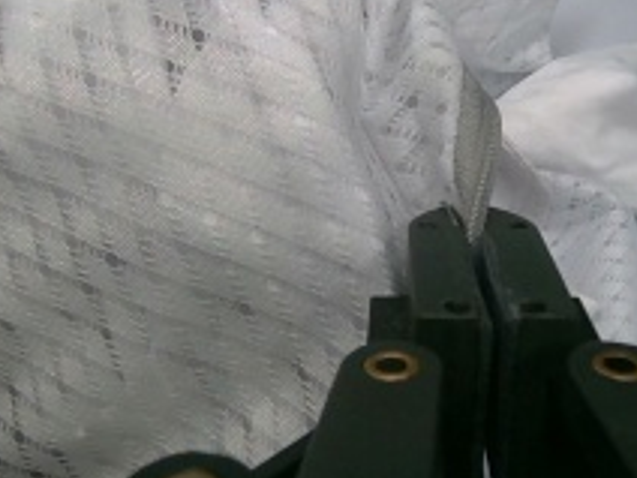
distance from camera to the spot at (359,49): 13.2 cm
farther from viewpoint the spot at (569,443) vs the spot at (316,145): The spot at (316,145)
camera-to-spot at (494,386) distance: 7.9 cm
